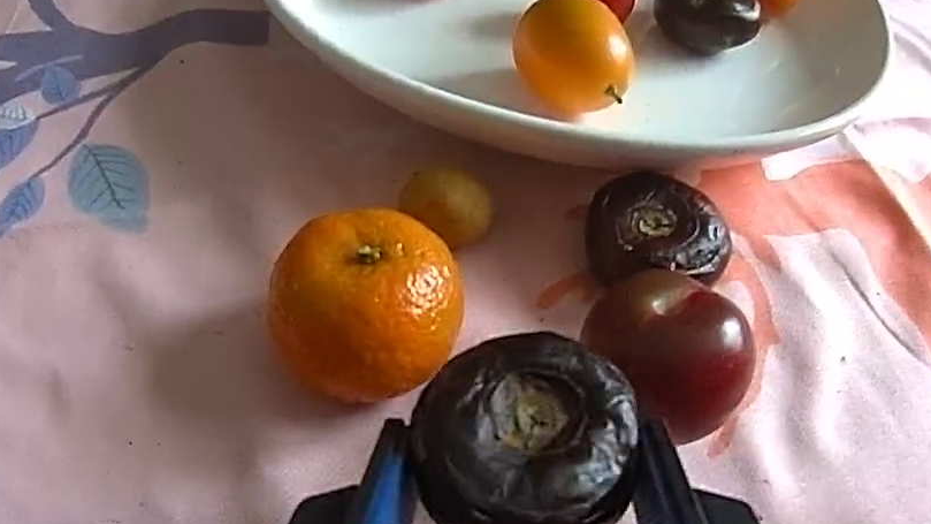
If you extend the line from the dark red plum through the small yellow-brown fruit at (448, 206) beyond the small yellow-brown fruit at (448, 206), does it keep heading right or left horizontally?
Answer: left
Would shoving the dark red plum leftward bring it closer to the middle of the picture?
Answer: yes
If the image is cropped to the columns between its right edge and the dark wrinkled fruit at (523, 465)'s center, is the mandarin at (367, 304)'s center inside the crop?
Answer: no
